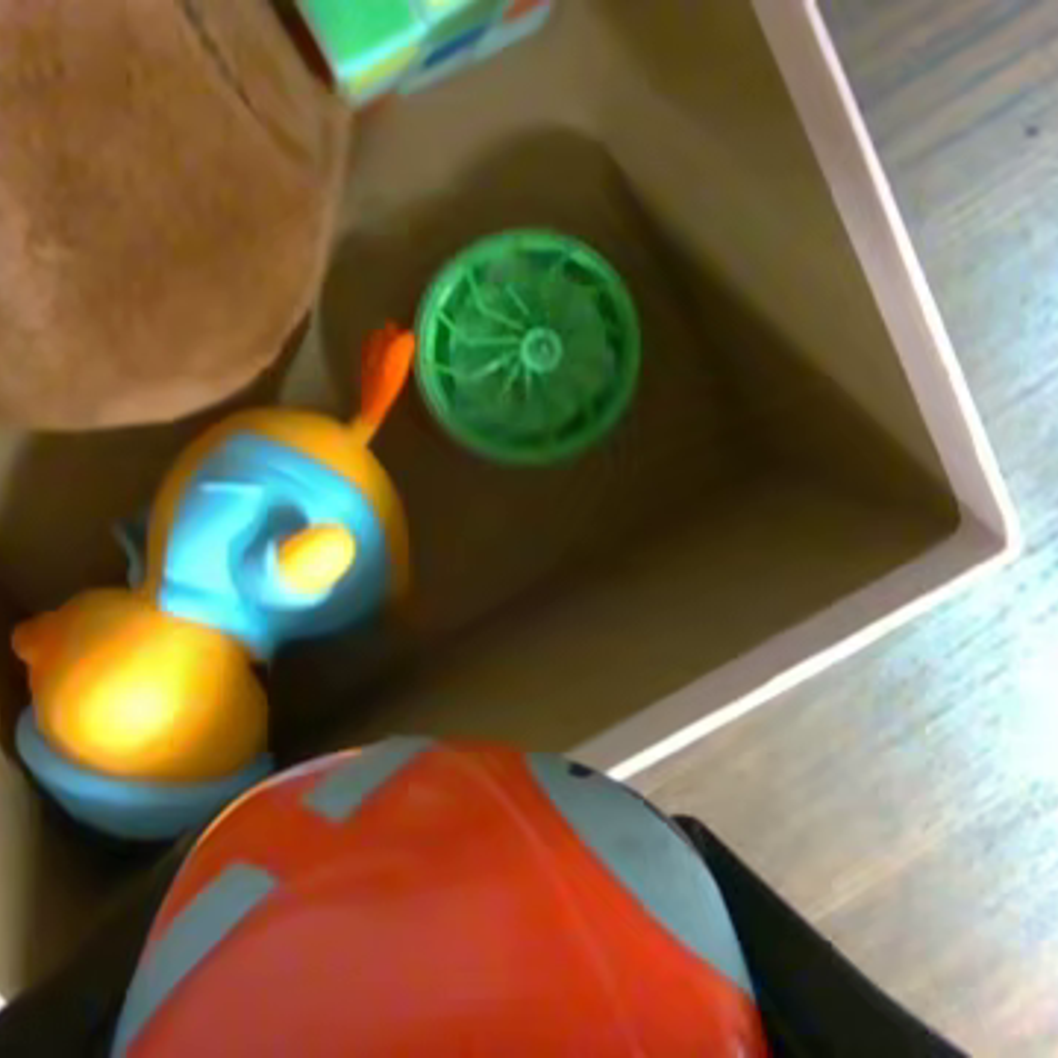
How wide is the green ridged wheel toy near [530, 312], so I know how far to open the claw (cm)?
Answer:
5.0 cm.
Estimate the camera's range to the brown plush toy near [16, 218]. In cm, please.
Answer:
14.2 cm.
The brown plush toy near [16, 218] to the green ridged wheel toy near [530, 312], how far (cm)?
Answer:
10.6 cm.
